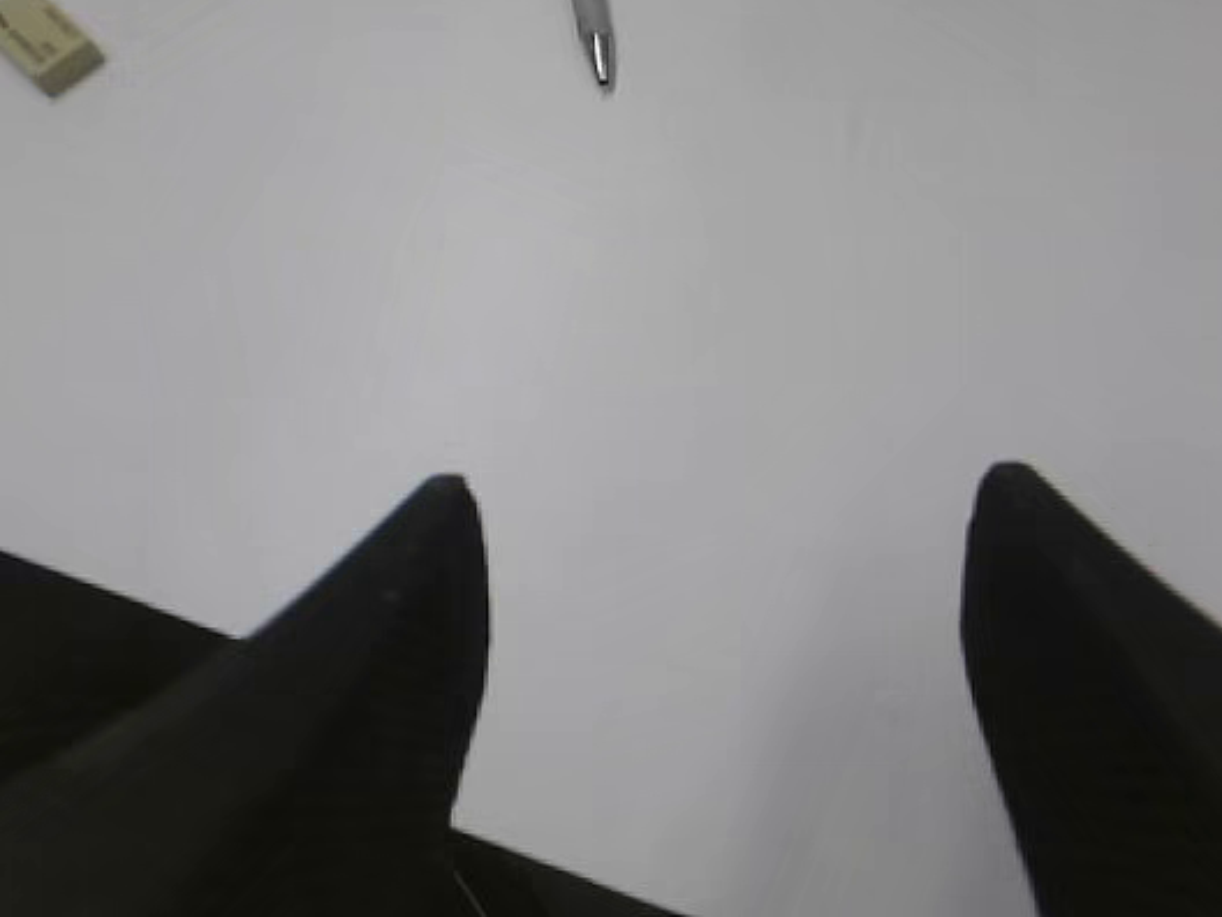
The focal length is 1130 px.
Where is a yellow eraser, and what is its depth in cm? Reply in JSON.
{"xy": [42, 38], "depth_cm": 35.1}
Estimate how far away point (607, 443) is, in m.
0.332
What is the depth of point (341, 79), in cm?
36.7
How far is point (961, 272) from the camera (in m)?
0.361
